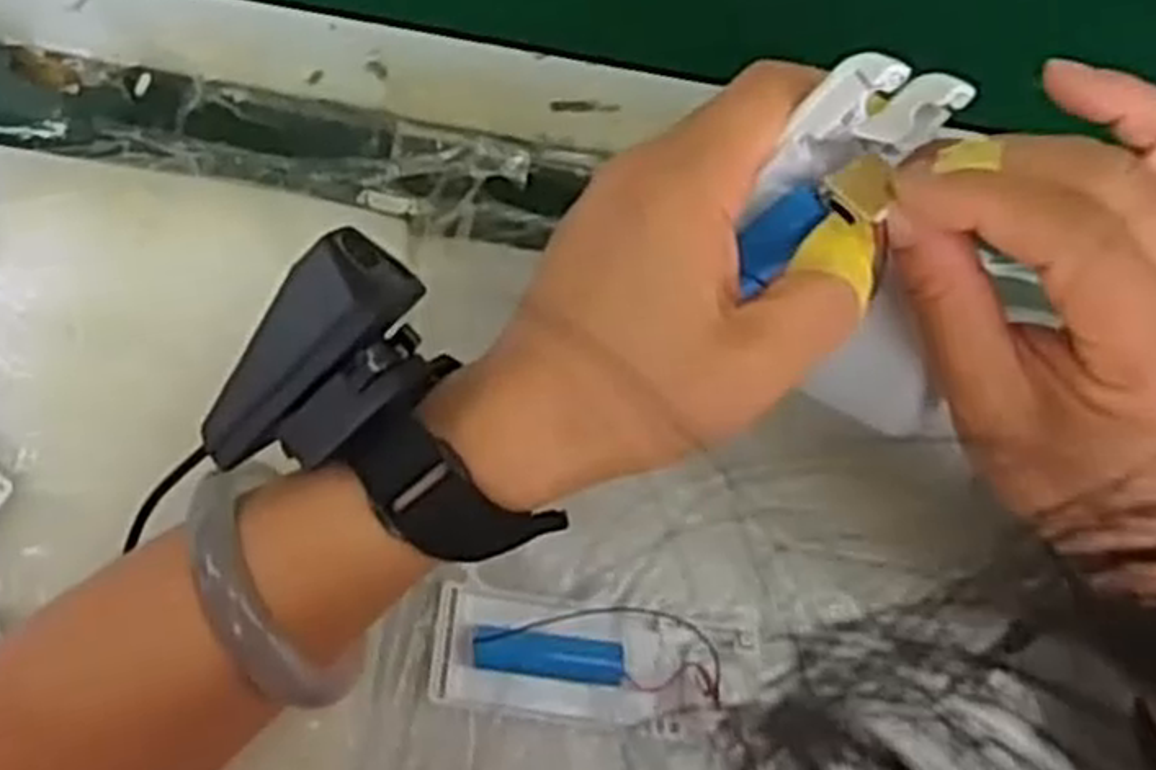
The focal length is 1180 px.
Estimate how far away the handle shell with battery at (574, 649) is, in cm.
38.9
